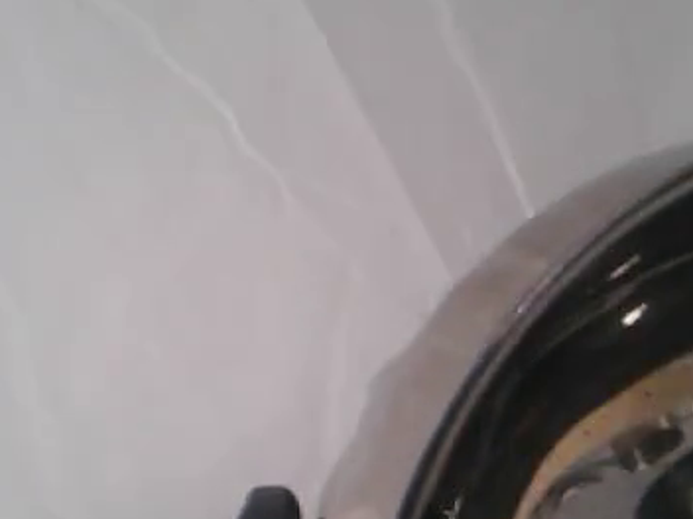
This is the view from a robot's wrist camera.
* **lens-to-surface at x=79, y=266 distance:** 365 millimeters
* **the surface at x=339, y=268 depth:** 379 millimeters
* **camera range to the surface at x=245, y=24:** 336 millimeters
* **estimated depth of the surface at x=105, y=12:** 329 millimeters
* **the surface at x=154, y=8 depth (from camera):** 330 millimeters
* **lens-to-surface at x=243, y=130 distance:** 351 millimeters
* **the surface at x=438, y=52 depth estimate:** 347 millimeters
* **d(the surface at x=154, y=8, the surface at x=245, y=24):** 31 millimeters
